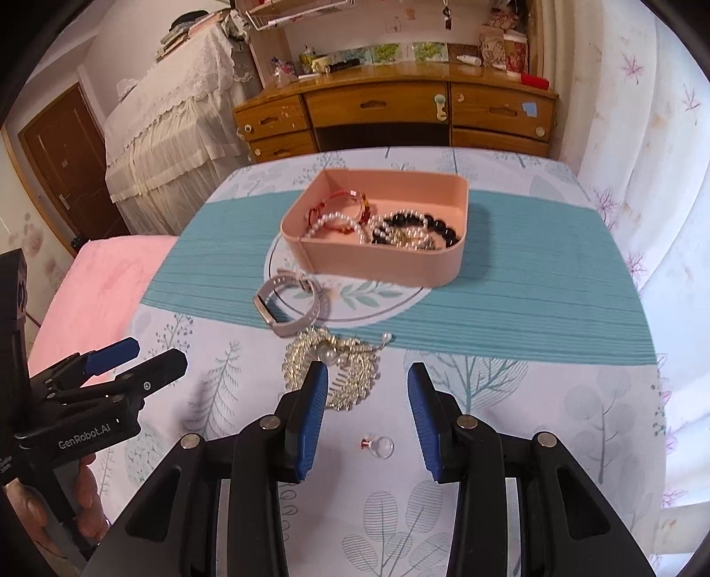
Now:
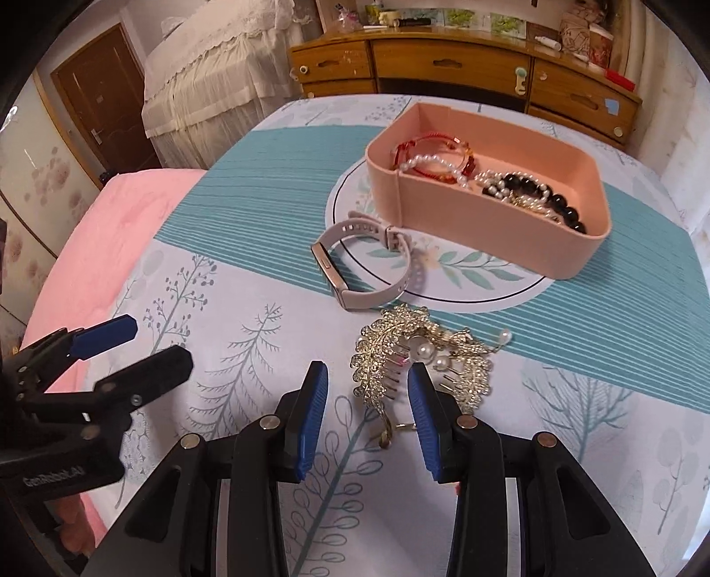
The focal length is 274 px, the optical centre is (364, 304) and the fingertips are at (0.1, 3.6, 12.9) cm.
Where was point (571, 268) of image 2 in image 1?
[444, 277]
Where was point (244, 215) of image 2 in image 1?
[207, 279]
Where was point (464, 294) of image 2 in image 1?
[357, 313]
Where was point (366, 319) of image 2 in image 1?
[290, 341]
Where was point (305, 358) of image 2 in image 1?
[257, 372]
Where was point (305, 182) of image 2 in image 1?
[249, 248]
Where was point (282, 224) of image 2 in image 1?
[234, 283]
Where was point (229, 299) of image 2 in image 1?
[204, 342]
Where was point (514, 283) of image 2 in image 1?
[396, 298]
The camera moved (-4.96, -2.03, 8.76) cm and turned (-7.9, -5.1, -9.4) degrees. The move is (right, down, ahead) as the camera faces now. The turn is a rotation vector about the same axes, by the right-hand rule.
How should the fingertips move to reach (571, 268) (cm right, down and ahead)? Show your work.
Same point in image 1: (444, 277)
Lens distortion: too large to triangulate
Estimated depth ≈ 15.9 cm
Right of the camera ≈ 15.3 cm
Down from the camera ≈ -2.6 cm
From the fingertips = (right, down, depth) - fingertips = (15.3, -2.6, 15.9) - (0.1, 3.6, 12.9) = (15.2, -6.2, 3.0) cm
Between the fingers? no
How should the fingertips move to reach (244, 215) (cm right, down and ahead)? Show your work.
Same point in image 1: (207, 279)
Lens distortion: too large to triangulate
Estimated depth ≈ 23.3 cm
Right of the camera ≈ -11.4 cm
Down from the camera ≈ -8.4 cm
From the fingertips = (right, down, depth) - fingertips = (-11.4, -8.4, 23.3) - (0.1, 3.6, 12.9) = (-11.5, -12.0, 10.4) cm
Between the fingers? no
